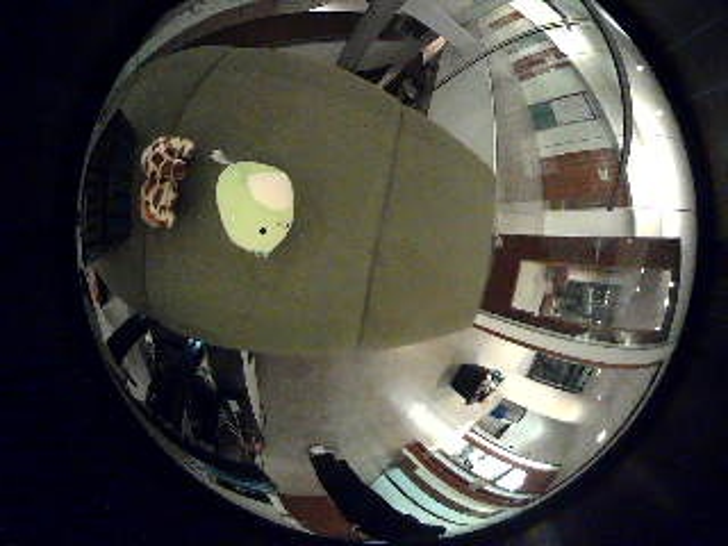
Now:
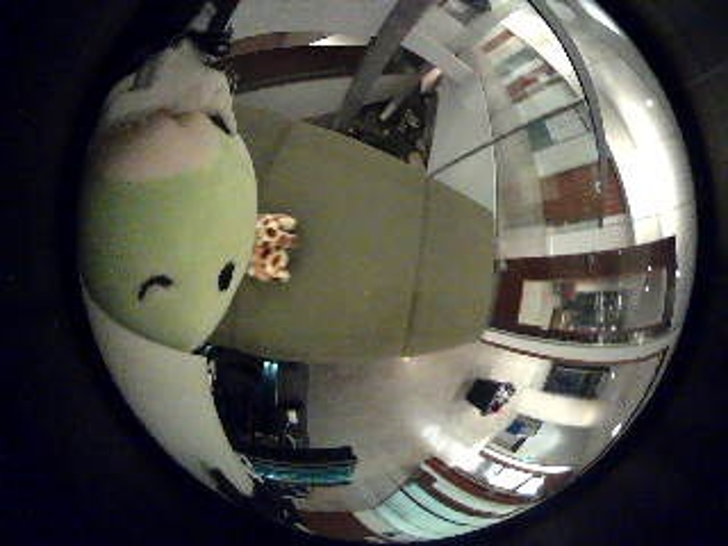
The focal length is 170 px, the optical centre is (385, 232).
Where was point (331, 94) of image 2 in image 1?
[325, 57]
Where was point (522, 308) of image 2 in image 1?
[515, 291]
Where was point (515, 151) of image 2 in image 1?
[517, 127]
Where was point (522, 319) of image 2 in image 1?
[514, 304]
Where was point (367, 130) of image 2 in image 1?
hidden
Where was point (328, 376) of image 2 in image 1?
[289, 358]
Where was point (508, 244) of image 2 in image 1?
[505, 218]
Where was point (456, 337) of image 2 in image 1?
[436, 326]
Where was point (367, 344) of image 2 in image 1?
[297, 331]
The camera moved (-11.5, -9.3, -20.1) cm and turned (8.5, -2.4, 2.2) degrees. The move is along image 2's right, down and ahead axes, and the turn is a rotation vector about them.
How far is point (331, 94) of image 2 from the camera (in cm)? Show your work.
In image 1: (325, 57)
Lens distortion: too large to triangulate
Estimated depth ≈ 369.7 cm
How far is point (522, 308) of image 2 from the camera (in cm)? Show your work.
In image 1: (515, 291)
Lens distortion: too large to triangulate
Estimated depth ≈ 130.3 cm
